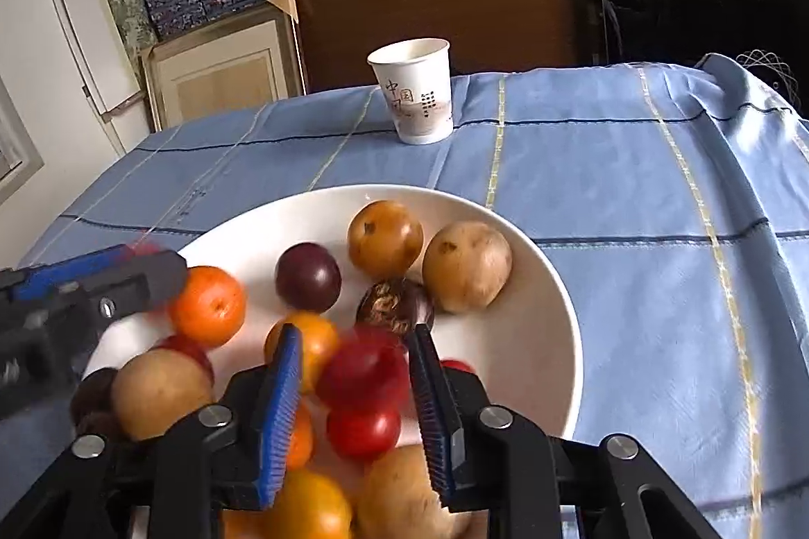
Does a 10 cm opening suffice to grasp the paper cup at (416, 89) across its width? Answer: Yes.
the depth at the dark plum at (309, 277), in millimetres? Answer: Roughly 223 mm.
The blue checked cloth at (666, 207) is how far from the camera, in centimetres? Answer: Roughly 23.2 cm.
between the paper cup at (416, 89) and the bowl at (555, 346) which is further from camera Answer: The paper cup.
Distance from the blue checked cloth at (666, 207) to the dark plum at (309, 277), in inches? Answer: Roughly 9.3 in.
